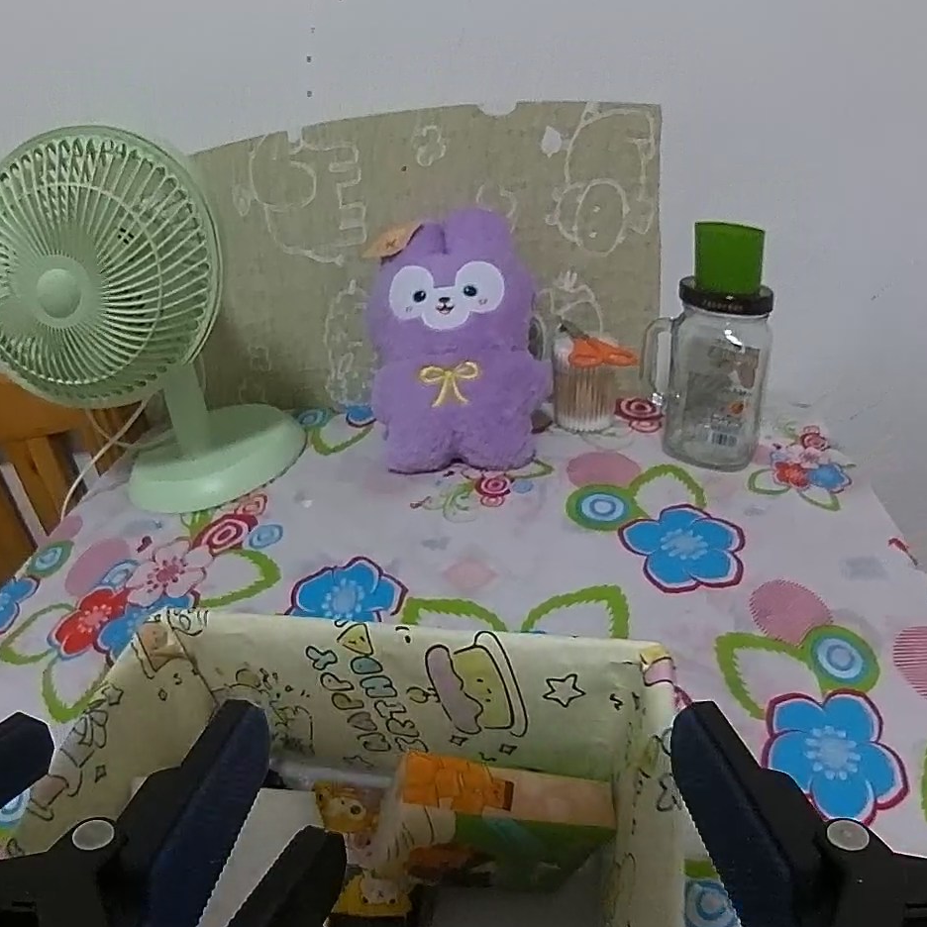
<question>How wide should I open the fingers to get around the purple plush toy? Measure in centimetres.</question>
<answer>approximately 12.8 centimeters</answer>
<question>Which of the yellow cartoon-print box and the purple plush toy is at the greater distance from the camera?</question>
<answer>the purple plush toy</answer>
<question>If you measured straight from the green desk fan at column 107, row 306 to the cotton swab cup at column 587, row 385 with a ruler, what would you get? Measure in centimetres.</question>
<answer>approximately 38.0 centimeters</answer>
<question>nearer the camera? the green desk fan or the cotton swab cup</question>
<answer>the green desk fan</answer>
